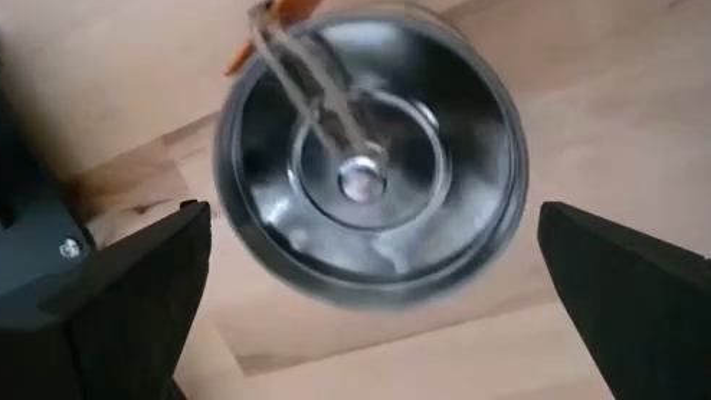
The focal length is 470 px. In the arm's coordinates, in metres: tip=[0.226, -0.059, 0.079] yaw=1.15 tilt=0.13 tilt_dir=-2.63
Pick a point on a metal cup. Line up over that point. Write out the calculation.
Metal cup: at (370, 176)
Going straight down, the gripper lands at: (382, 217)
Offset right in the picture ≈ -0.002 m
Offset up in the picture ≈ 0.012 m
Picture right, in the arm's axes = (cos(yaw), sin(yaw)) = (cos(1.15), sin(1.15)) = (0.408, 0.913)
Picture up, in the arm's axes = (-sin(yaw), cos(yaw)) = (-0.913, 0.408)
Move = offset right × picture right + offset up × picture up = -0.002 × (0.408, 0.913) + 0.012 × (-0.913, 0.408) = (-0.012, 0.003) m
New position = tip + move = (0.226, -0.059) + (-0.012, 0.003) = (0.214, -0.056) m
Length of the move = √((-0.012)² + 0.003²) = 0.012 m
Already lined up (within 0.02 m)? 0.012 < 0.02, so yes
